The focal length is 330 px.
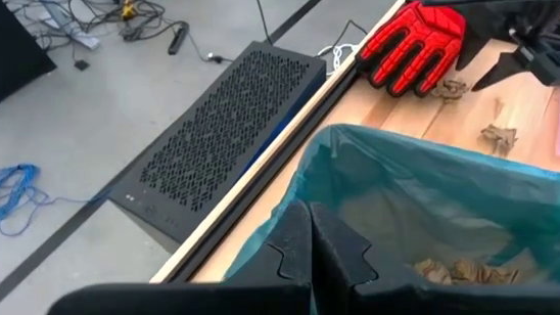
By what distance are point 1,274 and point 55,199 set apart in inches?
13.01

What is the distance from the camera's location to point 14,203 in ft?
4.747

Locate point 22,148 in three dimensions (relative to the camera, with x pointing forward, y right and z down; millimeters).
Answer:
(1644, -1282, -43)

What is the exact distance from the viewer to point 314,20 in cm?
201.7

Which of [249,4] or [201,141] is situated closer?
[201,141]

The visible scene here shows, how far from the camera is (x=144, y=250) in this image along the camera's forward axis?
125.0 cm

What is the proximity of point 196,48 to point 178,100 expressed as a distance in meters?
0.432

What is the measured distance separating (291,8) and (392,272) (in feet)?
7.494

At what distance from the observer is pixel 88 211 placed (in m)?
1.383

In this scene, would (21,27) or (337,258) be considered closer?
(337,258)

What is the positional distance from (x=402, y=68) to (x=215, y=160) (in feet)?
1.429

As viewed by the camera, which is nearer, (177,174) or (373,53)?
(373,53)

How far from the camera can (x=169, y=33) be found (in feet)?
6.890

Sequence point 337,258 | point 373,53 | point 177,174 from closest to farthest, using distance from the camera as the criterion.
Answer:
point 337,258 < point 373,53 < point 177,174

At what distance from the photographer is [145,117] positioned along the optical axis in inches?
66.02

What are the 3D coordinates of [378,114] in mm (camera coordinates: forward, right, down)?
(517, 154, -68)

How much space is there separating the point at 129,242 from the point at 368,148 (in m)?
1.285

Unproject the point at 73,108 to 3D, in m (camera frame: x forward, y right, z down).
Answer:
(1.777, -1.113, -0.261)

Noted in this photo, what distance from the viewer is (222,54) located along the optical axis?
1913mm

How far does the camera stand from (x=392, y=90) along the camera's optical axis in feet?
1.615

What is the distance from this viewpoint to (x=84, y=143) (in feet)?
5.311

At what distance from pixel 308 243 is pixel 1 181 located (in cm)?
195.7

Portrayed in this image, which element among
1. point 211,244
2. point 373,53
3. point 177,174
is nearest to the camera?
point 211,244
